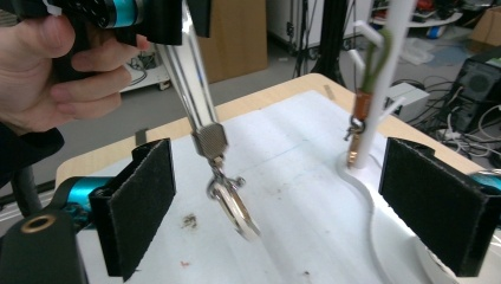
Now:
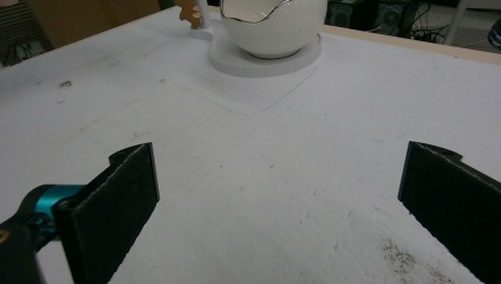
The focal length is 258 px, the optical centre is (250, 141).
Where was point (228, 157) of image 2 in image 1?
out of view
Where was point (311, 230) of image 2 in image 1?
out of view
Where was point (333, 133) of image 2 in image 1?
out of view
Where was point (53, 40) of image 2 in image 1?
hidden
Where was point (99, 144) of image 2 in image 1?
out of view
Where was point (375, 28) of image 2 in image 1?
out of view
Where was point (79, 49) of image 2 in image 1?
hidden
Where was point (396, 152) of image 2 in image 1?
out of view
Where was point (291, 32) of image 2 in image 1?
out of view
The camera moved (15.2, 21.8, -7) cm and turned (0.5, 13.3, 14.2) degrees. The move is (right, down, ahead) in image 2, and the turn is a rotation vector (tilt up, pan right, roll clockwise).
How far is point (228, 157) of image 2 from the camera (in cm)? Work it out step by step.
Same point in image 1: out of view, so can't triangulate
Depth: about 23.2 cm
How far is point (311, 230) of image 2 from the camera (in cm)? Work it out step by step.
Same point in image 1: out of view, so can't triangulate
Depth: about 17.4 cm
